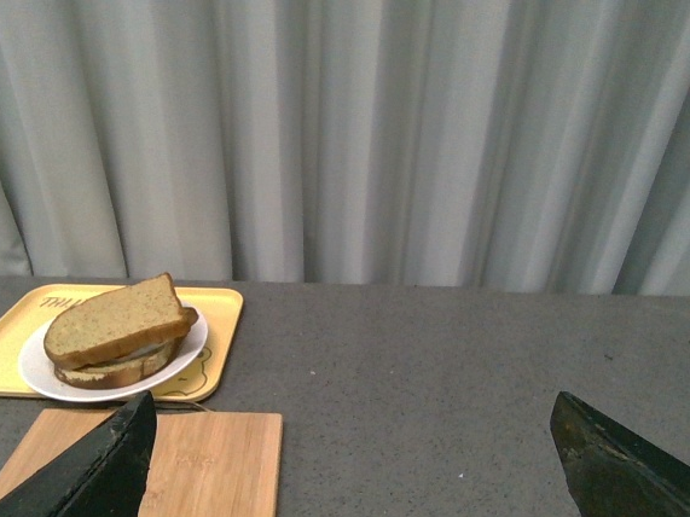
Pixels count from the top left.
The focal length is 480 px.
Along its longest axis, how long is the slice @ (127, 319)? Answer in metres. 0.143 m
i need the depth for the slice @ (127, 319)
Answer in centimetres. 50.6 cm
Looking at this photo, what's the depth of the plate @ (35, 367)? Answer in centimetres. 51.6 cm
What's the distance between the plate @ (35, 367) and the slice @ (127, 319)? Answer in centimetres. 11.7 cm
